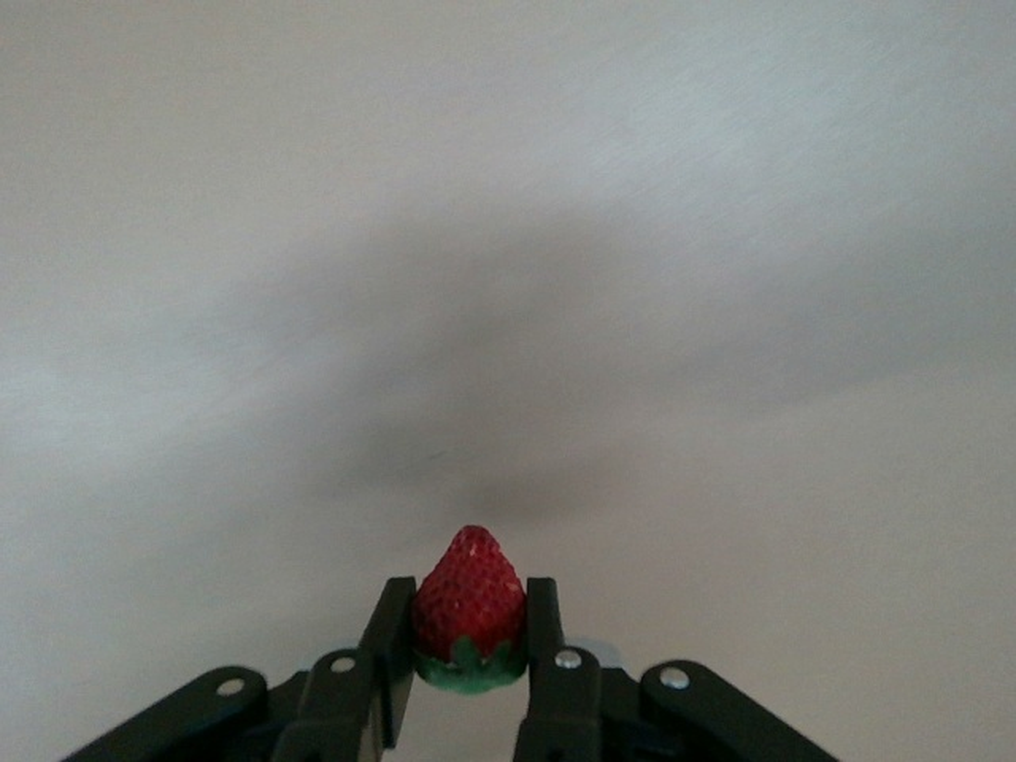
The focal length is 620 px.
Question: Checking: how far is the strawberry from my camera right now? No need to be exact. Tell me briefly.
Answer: The camera is 14 centimetres from the strawberry.

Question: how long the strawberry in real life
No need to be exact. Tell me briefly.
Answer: Best guess, 4 centimetres.

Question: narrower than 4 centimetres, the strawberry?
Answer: Yes.

